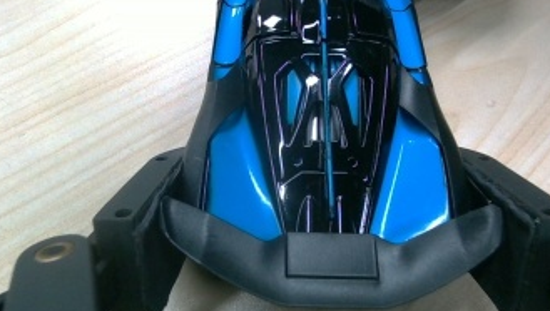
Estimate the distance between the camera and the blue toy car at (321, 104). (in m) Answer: 0.075 metres.
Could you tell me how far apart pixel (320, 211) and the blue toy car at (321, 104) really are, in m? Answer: 0.022 metres.
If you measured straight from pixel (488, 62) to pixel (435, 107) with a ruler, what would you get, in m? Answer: 0.074 metres.
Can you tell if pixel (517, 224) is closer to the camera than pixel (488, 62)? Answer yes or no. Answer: Yes.
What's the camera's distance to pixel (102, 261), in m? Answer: 0.064 metres.
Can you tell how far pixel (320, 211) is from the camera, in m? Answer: 0.068 metres.
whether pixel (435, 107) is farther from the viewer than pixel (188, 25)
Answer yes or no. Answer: No.
